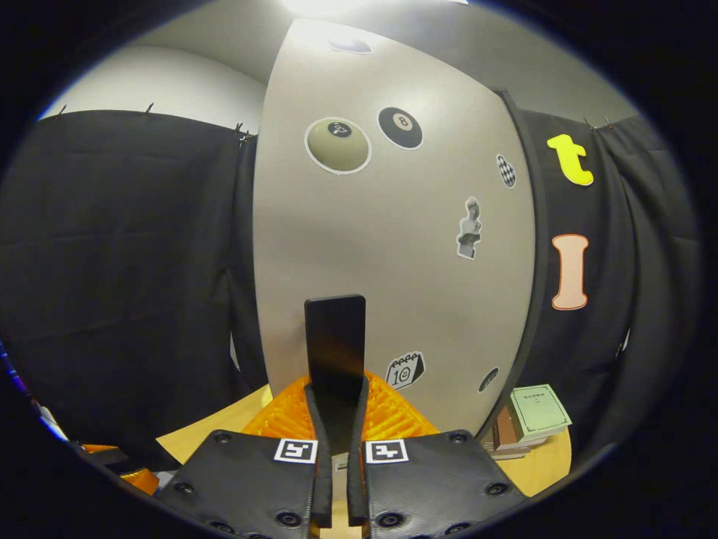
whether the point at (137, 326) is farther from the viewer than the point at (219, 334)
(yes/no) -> No
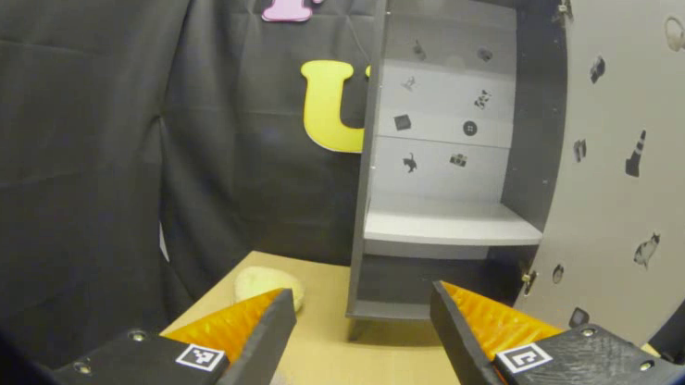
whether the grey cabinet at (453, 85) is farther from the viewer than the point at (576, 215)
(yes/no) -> Yes
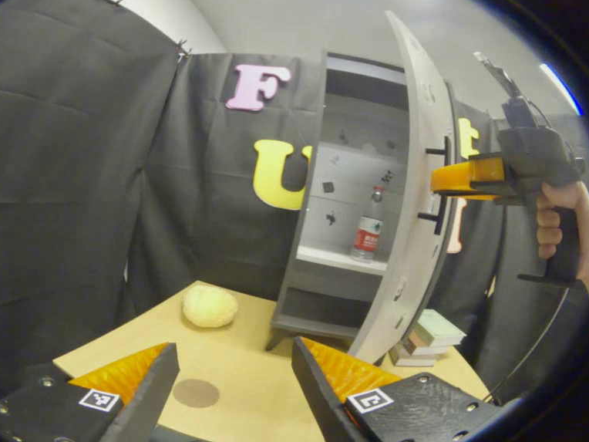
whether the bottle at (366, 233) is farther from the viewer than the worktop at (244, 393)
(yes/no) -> Yes
